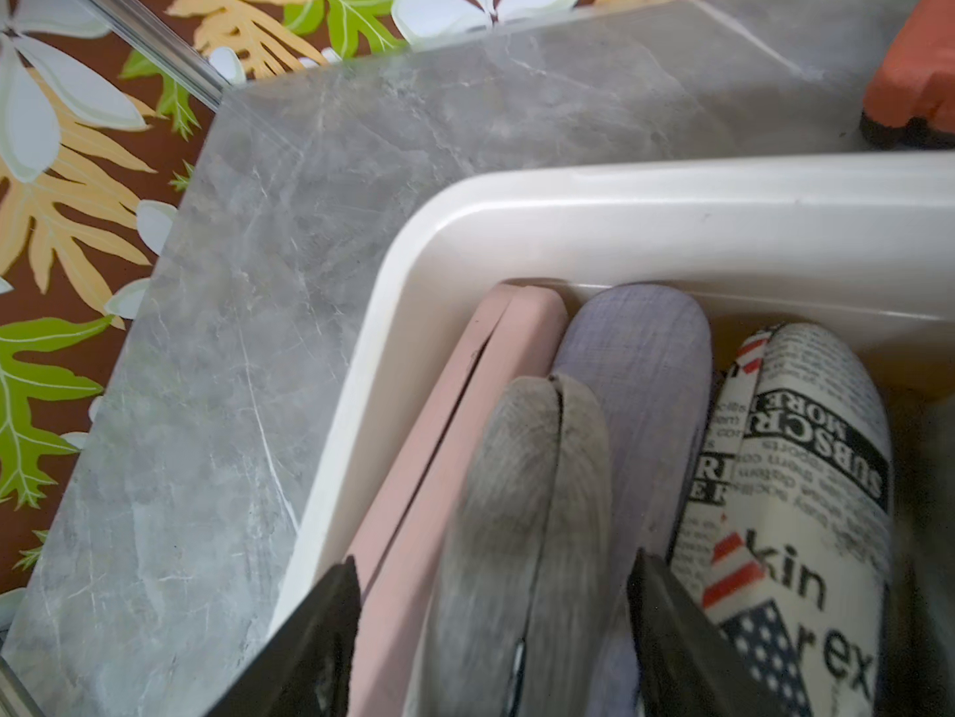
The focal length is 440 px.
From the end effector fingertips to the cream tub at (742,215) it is 4.3 inches.
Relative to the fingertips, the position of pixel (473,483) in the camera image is higher.
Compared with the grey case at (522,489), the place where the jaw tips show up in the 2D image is lower.
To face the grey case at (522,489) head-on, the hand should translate 0.4 inches right and 0.5 inches up.
